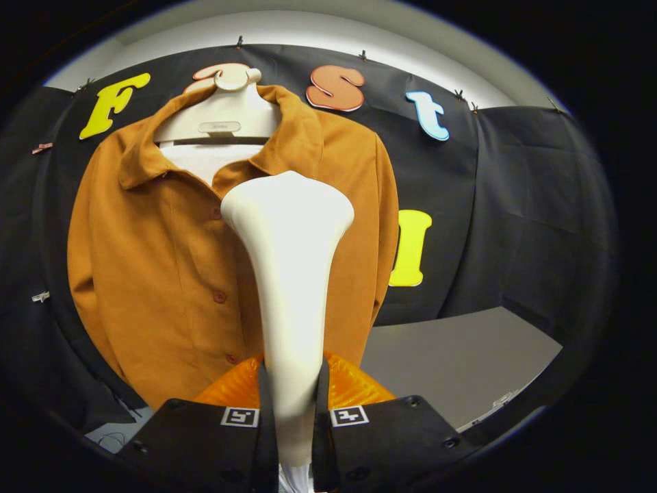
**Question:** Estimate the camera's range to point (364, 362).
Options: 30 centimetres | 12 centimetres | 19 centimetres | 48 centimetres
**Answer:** 30 centimetres

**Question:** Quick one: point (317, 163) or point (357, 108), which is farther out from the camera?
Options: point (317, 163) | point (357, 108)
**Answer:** point (357, 108)

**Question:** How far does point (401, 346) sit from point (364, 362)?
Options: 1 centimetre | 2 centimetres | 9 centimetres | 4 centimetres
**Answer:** 9 centimetres

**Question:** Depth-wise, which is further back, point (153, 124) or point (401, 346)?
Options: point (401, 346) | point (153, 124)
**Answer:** point (401, 346)

